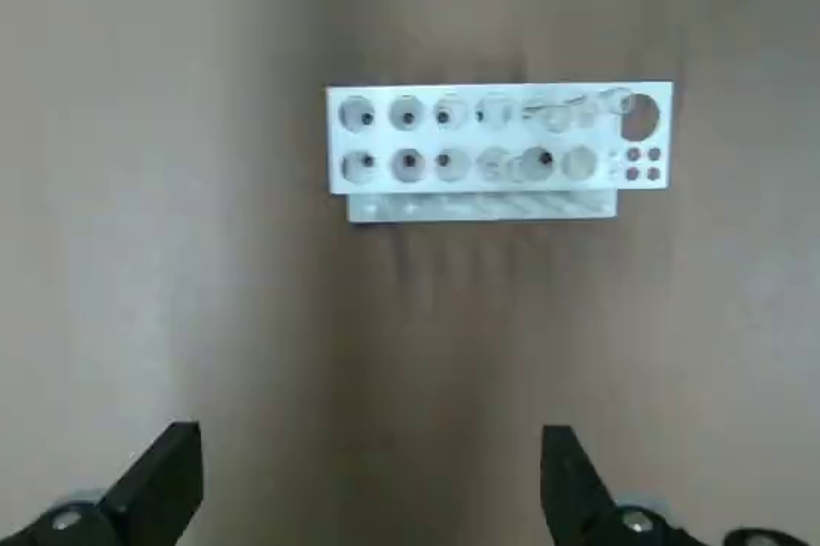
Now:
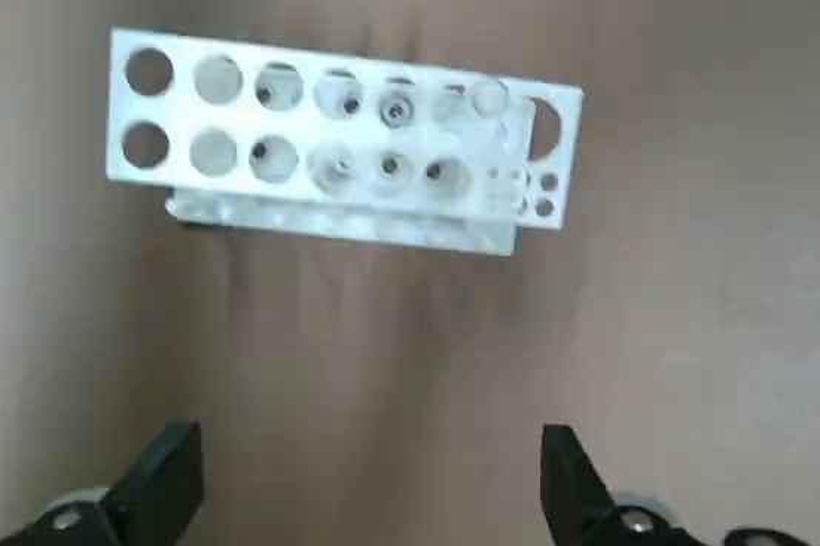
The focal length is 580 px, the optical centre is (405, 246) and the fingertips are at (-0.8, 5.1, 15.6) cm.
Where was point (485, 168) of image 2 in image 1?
[606, 151]
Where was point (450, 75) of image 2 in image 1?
[575, 86]
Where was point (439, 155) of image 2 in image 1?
[572, 146]
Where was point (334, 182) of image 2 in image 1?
[497, 176]
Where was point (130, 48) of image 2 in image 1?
[342, 99]
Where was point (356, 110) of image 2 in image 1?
[509, 121]
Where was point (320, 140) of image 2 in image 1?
[485, 146]
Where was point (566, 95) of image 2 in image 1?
[661, 88]
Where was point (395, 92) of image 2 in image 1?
[537, 104]
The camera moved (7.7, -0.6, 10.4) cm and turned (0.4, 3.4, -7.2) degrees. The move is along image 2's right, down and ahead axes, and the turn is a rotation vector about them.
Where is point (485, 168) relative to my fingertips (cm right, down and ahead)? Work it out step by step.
In image 1: (606, 151)
Lens distortion: small
Corrected for the turn = (606, 151) rotated by (-0.4, -3.4, 7.2) degrees = (578, 180)
Parallax in x = 578 - 485 = 93 px
Pixels from centre = 578 - 405 = 173 px
Depth = (focal length · move right - pixels from centre · move ahead) / parallax = (580 · 7.7 - 173 · 10.4) / 93 = (4466 - 1799.2) / 93 = 2666.8 / 93 = 28.7 cm
Right of the camera = (x - centre x) · depth / focal length = (485 - 405) · 28.7 / 580 = 4.0 cm
Down from the camera = (y - centre y) · depth / focal length = (168 - 246) · 28.7 / 580 = -3.9 cm
Offset = (right, down, depth) - fingertips = (4.0, -3.9, 28.7) - (-0.8, 5.1, 15.6) = (4.8, -9.0, 13.1) cm
If I closed now, would that point be between the fingertips? no
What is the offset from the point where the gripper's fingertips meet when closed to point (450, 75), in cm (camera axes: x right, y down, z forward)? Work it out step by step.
In image 1: (575, 86)
Lens distortion: small
Corrected for the turn = (575, 86) rotated by (-0.4, -3.4, 7.2) degrees = (556, 113)
Parallax in x = 556 - 450 = 106 px
Pixels from centre = 556 - 405 = 151 px
Depth = (focal length · move right - pixels from centre · move ahead) / parallax = (580 · 7.7 - 151 · 10.4) / 106 = (4466 - 1570.4) / 106 = 2895.6 / 106 = 27.3 cm
Right of the camera = (x - centre x) · depth / focal length = (450 - 405) · 27.3 / 580 = 2.1 cm
Down from the camera = (y - centre y) · depth / focal length = (75 - 246) · 27.3 / 580 = -8.0 cm
Offset = (right, down, depth) - fingertips = (2.1, -8.0, 27.3) - (-0.8, 5.1, 15.6) = (2.9, -13.1, 11.7) cm
If I closed now, would that point be between the fingertips? no
